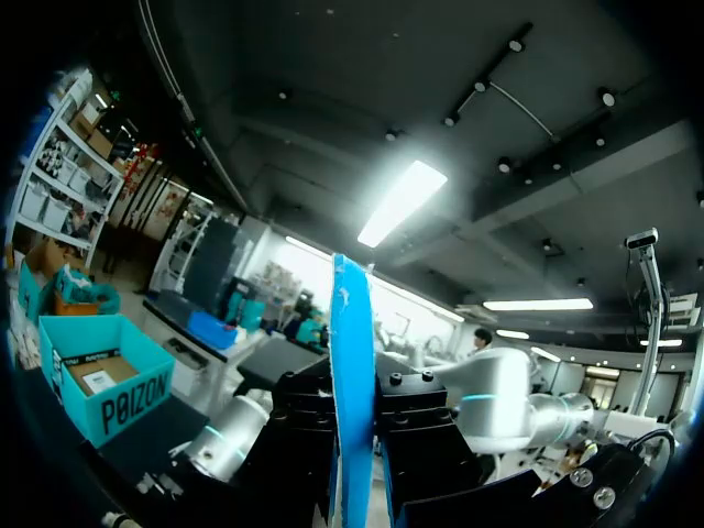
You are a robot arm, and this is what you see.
the spot at (x=320, y=155) camera distance: 2.76 m
camera distance the spot at (x=471, y=190) minus the spot at (x=477, y=123): 0.79 m
the spot at (x=220, y=418) camera range: 0.32 m
straight-line distance the spot at (x=220, y=418) to the spot at (x=259, y=367): 1.07 m
which nearer the spot at (x=306, y=92) vs the spot at (x=332, y=151): the spot at (x=306, y=92)
spatial distance the spot at (x=477, y=123) to the spot at (x=306, y=92): 1.70 m
sensor-to-spot at (x=259, y=367) distance: 1.27 m
